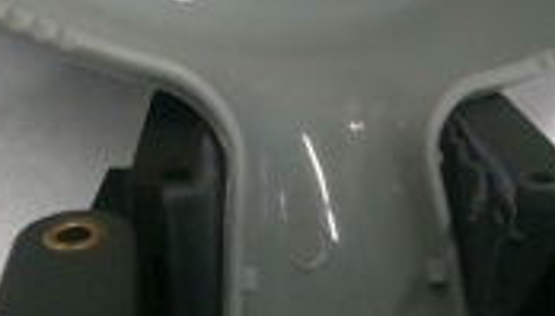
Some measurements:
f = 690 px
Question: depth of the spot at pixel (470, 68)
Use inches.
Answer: Approx. 4.0 in.

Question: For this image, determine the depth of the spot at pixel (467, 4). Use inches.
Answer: Approx. 4.7 in.

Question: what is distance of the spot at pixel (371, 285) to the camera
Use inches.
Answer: Approx. 3.3 in.

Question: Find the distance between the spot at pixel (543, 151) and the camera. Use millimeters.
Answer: Approx. 82 mm.

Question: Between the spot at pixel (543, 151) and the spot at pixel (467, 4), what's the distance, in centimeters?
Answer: Approx. 4.5 cm.

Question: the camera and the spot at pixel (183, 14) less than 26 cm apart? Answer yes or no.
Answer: Yes.

